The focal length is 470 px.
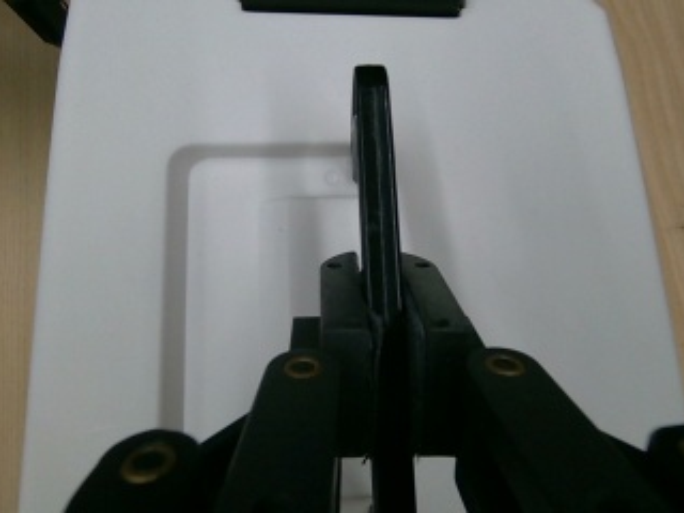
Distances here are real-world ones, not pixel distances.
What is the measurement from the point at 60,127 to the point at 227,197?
0.058 metres

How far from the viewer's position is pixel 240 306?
130 mm

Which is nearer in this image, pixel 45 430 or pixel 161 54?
pixel 45 430

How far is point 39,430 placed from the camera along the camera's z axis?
10.9 cm

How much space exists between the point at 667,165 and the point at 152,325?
1.069 ft

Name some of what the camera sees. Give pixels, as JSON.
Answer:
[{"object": "white box", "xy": [543, 214]}]

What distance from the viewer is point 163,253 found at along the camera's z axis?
5.20 inches

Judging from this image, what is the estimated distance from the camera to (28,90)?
31.7 centimetres

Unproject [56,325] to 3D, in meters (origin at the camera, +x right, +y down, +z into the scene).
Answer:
(-0.075, 0.018, 0.120)

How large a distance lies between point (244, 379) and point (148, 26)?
0.124 m

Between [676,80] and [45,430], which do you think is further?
[676,80]

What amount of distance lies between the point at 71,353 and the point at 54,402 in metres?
0.012

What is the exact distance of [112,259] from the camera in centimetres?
12.9

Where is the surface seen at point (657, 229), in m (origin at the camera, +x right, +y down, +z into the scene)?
(0.198, -0.017, 0.293)

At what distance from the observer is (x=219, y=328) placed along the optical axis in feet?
0.418

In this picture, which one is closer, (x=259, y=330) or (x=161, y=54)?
(x=259, y=330)

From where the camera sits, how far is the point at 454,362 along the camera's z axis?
0.239 ft

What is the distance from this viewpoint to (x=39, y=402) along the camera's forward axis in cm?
11.2
